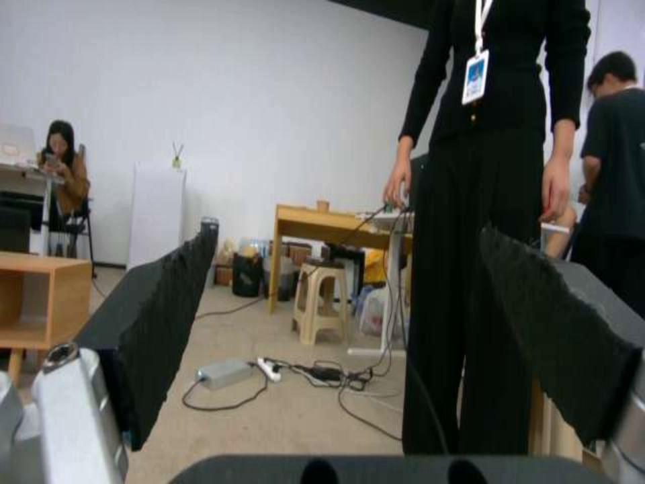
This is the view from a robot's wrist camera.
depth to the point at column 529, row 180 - 29.6 in
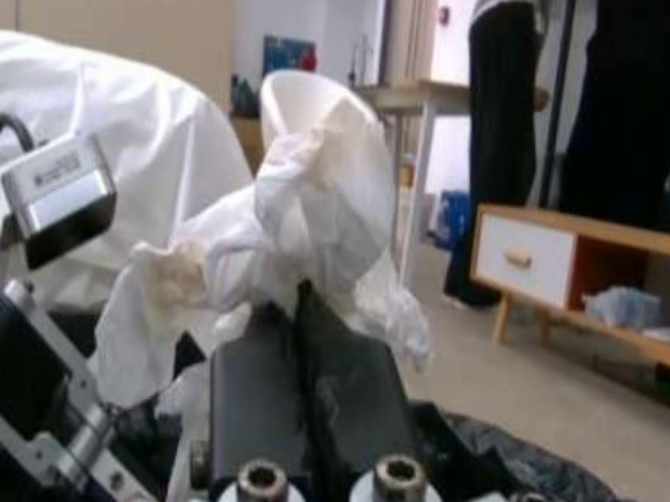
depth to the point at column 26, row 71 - 25.4 in
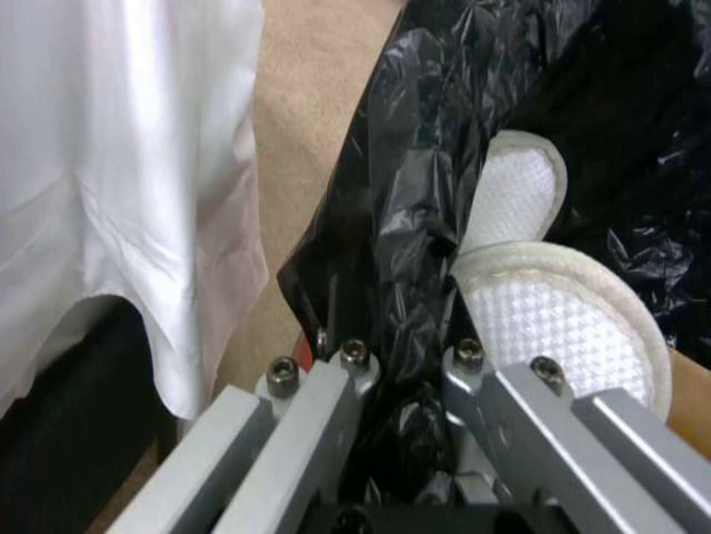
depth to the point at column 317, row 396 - 3.2 in
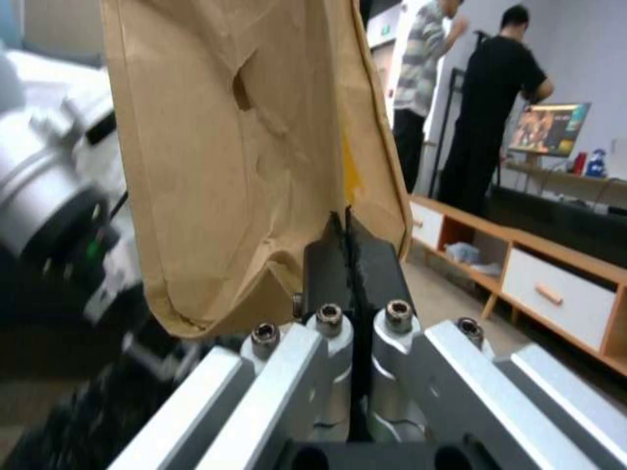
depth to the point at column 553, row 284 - 54.6 in
